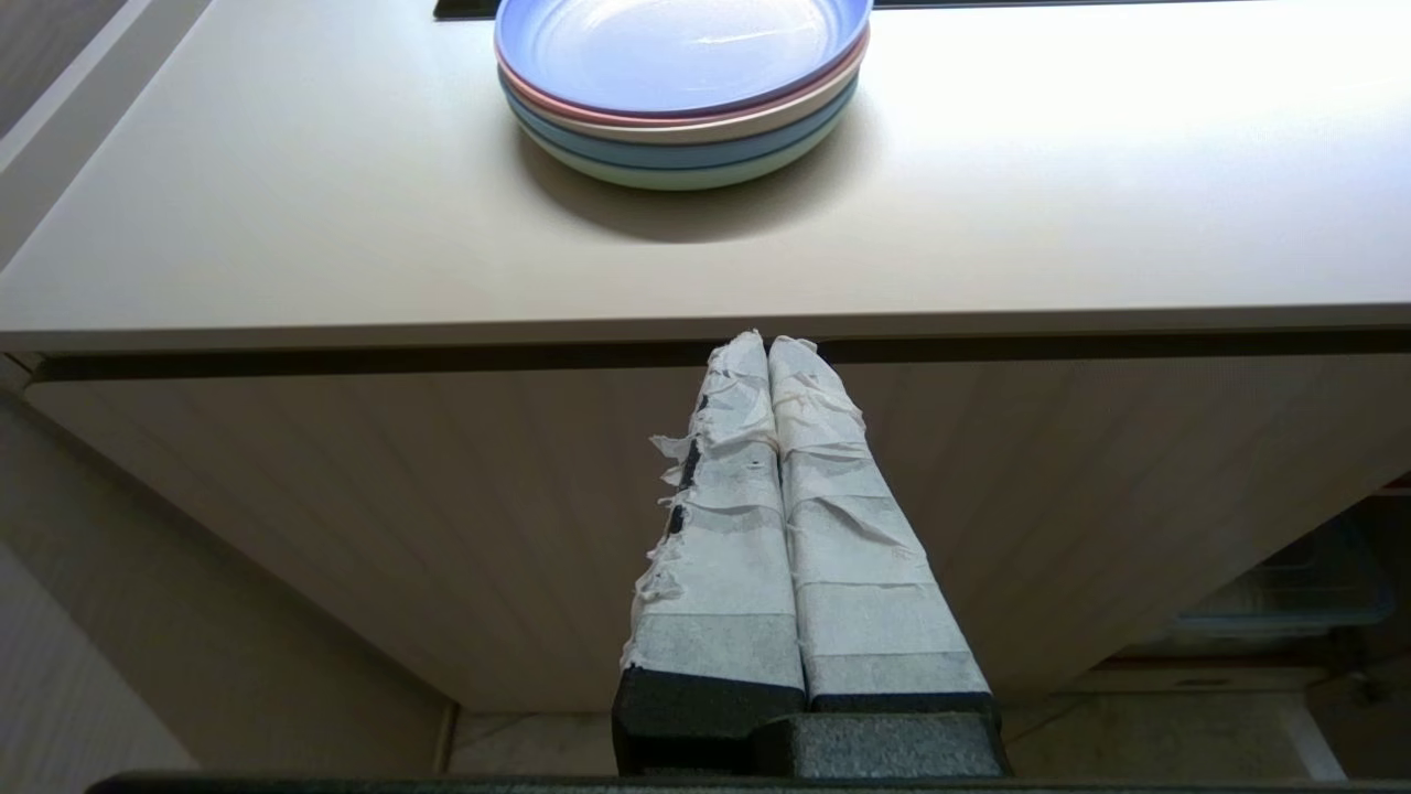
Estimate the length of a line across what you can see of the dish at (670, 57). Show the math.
Actual span ≈ 15.9 cm
Opposite edges: (501, 57), (841, 57)
Span in pixels = 841 − 501 = 340 px
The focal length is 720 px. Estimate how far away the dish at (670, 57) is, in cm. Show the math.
Depth = focal length × actual span / span in pixels = 720 × 15.9 / 340 = 33.7 cm
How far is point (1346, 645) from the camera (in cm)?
91.6
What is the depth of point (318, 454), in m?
0.398
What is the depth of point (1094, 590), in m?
0.630
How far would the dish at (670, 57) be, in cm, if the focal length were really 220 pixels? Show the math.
Depth = focal length × actual span / span in pixels = 220 × 15.9 / 340 = 10.3 cm
